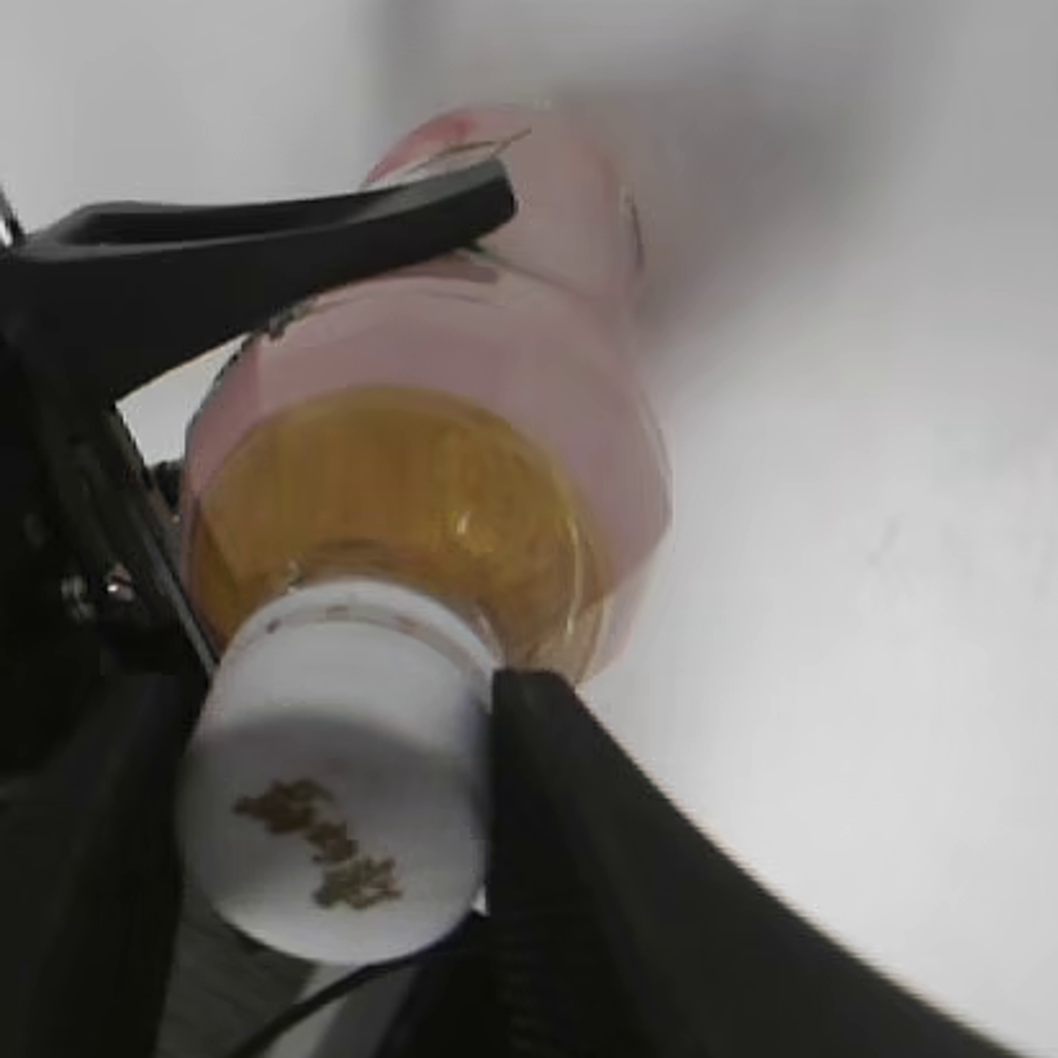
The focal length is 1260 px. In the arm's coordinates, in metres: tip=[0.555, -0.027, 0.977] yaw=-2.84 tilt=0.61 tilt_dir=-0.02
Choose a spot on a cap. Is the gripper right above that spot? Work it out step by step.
Cap: pixel (332, 805)
Spot straight below the gripper: (340, 769)
Offset right in the image ≈ 0.002 m
Offset up in the image ≈ -0.002 m
Image right, in the arm's axes = (cos(yaw), sin(yaw)) = (cos(-2.84), sin(-2.84)) = (-0.955, -0.297)
Image up, in the arm's axes = (-sin(yaw), cos(yaw)) = (0.297, -0.955)
Move = offset right × image right + offset up × image up = 0.002 × (-0.955, -0.297) + (-0.002) × (0.297, -0.955) = (-0.003, 0.001) m
Goal = tip + move = (0.555, -0.027) + (-0.003, 0.001) = (0.552, -0.026) m
Distance to move = √((-0.003)² + 0.001²) = 0.003 m
Lined up (within 0.02 m)? 0.003 < 0.02, so yes
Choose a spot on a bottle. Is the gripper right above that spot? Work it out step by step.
Bottle: pixel (422, 512)
Spot straight below the gripper: (340, 769)
Offset right in the image ≈ -0.009 m (measured parallel to the ground, though from here the point appears right of the landing spot)
Offset up in the image ≈ 0.018 m
Image right, in the arm's axes = (cos(yaw), sin(yaw)) = (cos(-2.84), sin(-2.84)) = (-0.955, -0.297)
Image up, in the arm's axes = (-sin(yaw), cos(yaw)) = (0.297, -0.955)
Move = offset right × image right + offset up × image up = -0.009 × (-0.955, -0.297) + 0.018 × (0.297, -0.955) = (0.014, -0.015) m
Goal = tip + move = (0.555, -0.027) + (0.014, -0.015) = (0.569, -0.042) m
Distance to move = √(0.014² + (-0.015)²) = 0.021 m
Lined up (within 0.02 m)? 0.021 ≥ 0.02, so no
